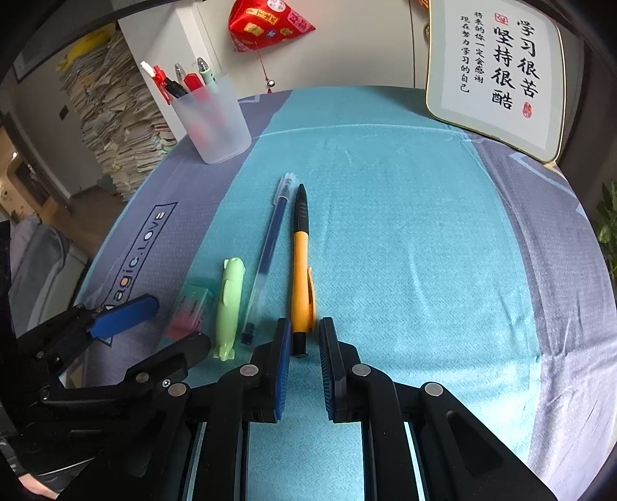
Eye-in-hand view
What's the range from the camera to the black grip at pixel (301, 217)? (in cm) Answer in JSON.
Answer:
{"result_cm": 16.5}
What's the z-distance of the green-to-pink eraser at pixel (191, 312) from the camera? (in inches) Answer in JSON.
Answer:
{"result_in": 5.4}
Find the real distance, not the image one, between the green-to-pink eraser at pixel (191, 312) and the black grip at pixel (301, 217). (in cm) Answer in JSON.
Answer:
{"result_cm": 9.9}
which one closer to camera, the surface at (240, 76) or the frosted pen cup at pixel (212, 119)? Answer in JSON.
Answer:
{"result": "frosted pen cup at pixel (212, 119)"}
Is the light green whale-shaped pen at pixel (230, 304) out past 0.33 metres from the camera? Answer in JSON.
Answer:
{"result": false}
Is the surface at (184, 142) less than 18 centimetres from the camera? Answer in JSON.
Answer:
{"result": false}
